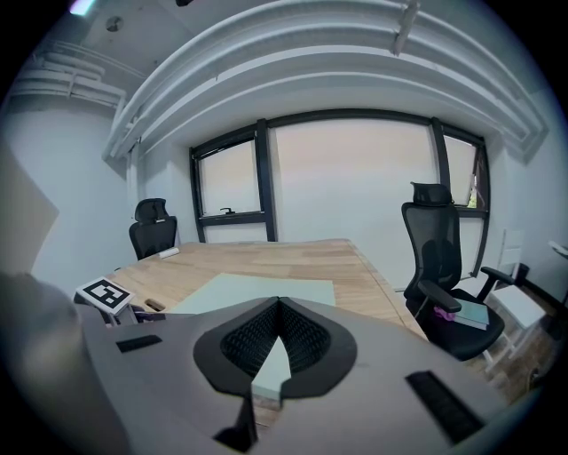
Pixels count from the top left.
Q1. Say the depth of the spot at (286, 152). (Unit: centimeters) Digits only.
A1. 104.5

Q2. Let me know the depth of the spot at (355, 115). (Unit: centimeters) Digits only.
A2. 82.4

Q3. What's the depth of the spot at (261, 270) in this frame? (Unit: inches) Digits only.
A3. 19.4

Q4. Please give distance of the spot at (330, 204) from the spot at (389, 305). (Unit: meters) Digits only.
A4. 0.911

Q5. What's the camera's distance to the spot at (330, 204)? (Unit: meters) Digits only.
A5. 1.048

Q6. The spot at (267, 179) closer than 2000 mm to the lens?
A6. Yep

